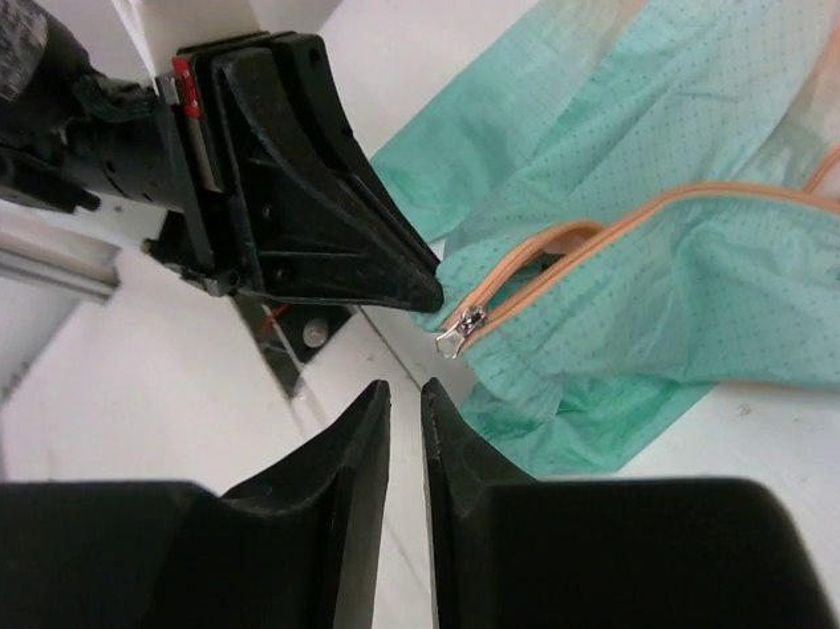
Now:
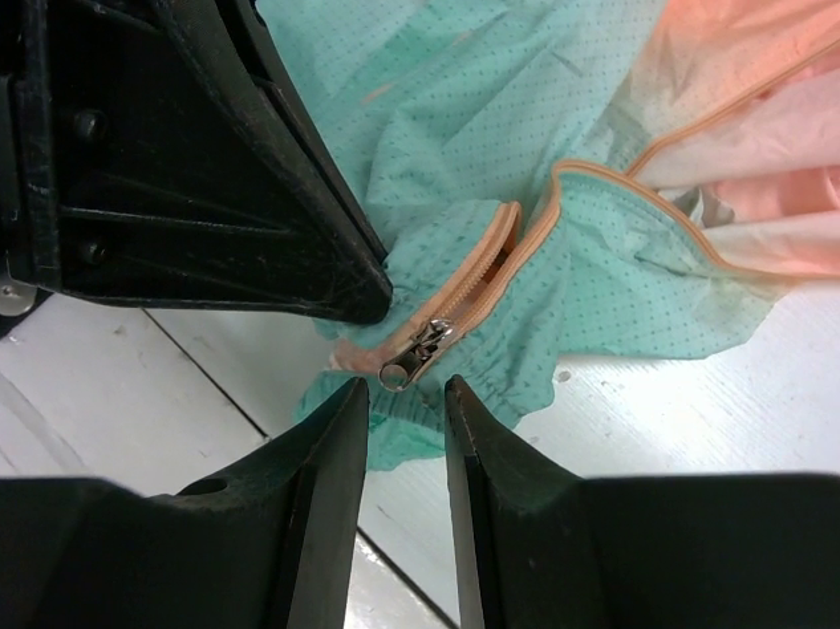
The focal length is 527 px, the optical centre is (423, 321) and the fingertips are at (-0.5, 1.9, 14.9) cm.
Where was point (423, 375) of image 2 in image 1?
[468, 348]
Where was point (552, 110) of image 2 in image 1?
[699, 142]
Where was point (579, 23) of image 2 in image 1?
[714, 57]
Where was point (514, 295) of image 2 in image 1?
[562, 292]
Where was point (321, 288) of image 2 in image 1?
[394, 288]
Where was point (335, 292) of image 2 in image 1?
[401, 290]
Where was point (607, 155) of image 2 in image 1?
[783, 174]
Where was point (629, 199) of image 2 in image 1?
[806, 215]
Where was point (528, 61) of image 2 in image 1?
[649, 108]
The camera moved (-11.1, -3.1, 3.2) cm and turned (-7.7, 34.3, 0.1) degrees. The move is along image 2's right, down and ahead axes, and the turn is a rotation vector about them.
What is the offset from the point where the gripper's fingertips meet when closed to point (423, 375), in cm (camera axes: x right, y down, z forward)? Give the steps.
Match in image 1: (468, 348)
Lens distortion: small
Corrected for the turn = (468, 348) rotated by (7.7, -34.3, -0.1) degrees = (125, 274)
Shift in x = 125 - 423 = -298 px
Pixels from centre = 125 - 423 = -298 px
Depth = (focal length * move right - pixels from centre * move ahead) / shift = (527 * (-11.1) - (-298) * 3.2) / (-298) = (-5849.7 - (-953.6)) / (-298) = -4896.1 / (-298) = 16.4 cm
Right of the camera = (x - centre x) * depth / focal length = (423 - 423) * 16.4 / 527 = 0.0 cm
Down from the camera = (y - centre y) * depth / focal length = (375 - 321) * 16.4 / 527 = 1.7 cm
From the fingertips = (right, down, depth) - fingertips = (0.0, 1.7, 16.4) - (-0.5, 1.9, 14.9) = (0.5, -0.2, 1.5) cm
Between the fingers? maybe
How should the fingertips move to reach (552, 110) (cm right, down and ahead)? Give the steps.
Match in image 1: (699, 142)
Lens distortion: small
Corrected for the turn = (699, 142) rotated by (7.7, -34.3, -0.1) degrees = (366, 83)
Shift in x = 366 - 552 = -186 px
Pixels from centre = 366 - 423 = -57 px
Depth = (focal length * move right - pixels from centre * move ahead) / shift = (527 * (-11.1) - (-57) * 3.2) / (-186) = (-5849.7 - (-182.4)) / (-186) = -5667.3 / (-186) = 30.5 cm
Right of the camera: about 7.6 cm
Down from the camera: about -12.3 cm
From the fingertips = (right, down, depth) - fingertips = (7.6, -12.3, 30.5) - (-0.5, 1.9, 14.9) = (8.1, -14.2, 15.6) cm
Between the fingers? no
